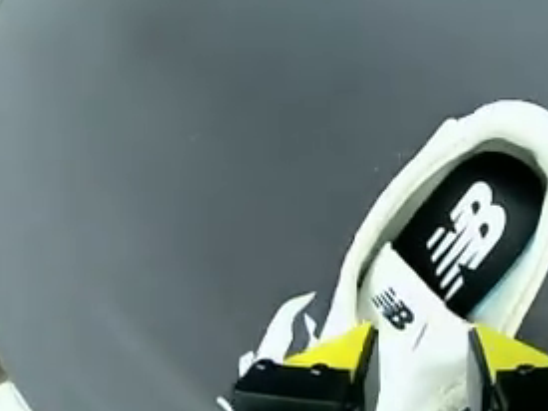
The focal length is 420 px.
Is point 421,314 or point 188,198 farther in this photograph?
point 188,198

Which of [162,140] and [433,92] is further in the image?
[162,140]

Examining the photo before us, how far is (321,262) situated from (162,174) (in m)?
0.136

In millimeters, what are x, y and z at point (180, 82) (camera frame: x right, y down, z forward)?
(-76, -89, 308)

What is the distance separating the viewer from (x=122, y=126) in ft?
1.077

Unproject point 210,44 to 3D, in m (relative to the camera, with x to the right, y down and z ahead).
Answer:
(-0.054, -0.117, 0.301)

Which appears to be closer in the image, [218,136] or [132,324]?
[218,136]

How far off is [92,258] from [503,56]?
34.9 centimetres

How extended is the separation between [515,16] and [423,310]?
0.681ft

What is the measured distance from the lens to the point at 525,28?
0.712 ft

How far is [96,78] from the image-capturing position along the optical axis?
34.7 cm

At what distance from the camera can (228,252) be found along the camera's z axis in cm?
28.5

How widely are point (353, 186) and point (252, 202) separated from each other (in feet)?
0.227

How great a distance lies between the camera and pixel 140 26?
13.05 inches

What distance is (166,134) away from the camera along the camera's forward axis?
31.0cm

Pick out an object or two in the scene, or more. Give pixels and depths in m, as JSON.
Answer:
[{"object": "tongue", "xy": [399, 314], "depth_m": 0.143}]

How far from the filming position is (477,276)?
18.1cm

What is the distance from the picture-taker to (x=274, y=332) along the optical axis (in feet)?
0.880
